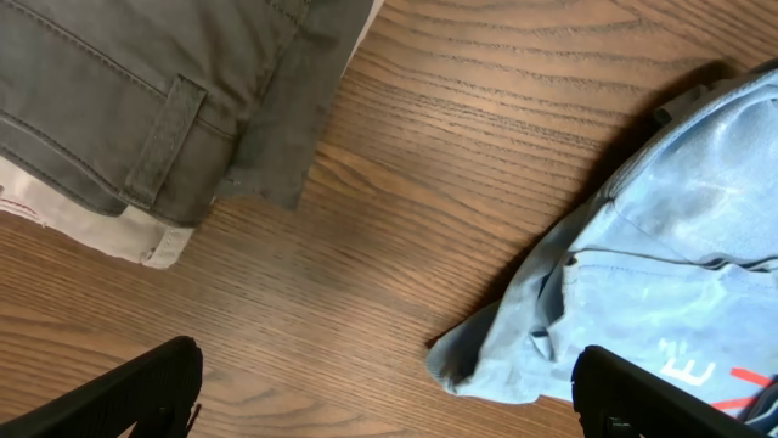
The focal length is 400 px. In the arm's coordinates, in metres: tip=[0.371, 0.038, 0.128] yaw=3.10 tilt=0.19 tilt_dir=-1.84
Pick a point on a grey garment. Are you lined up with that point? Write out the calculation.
Grey garment: at (141, 80)
Going straight down, the gripper lands at: (379, 216)
Offset right in the picture ≈ -0.081 m
Offset up in the picture ≈ 0.067 m
Picture right, in the arm's axes = (cos(yaw), sin(yaw)) = (cos(3.10), sin(3.10)) = (-0.999, 0.042)
Picture up, in the arm's axes = (-sin(yaw), cos(yaw)) = (-0.042, -0.999)
Move = offset right × picture right + offset up × picture up = -0.081 × (-0.999, 0.042) + 0.067 × (-0.042, -0.999) = (0.078, -0.070) m
Target = tip + move = (0.371, 0.038) + (0.078, -0.070) = (0.449, -0.032) m
Length of the move = √(0.078² + (-0.070)²) = 0.105 m
Lined up (within 0.02 m)? 0.105 ≥ 0.02, so no
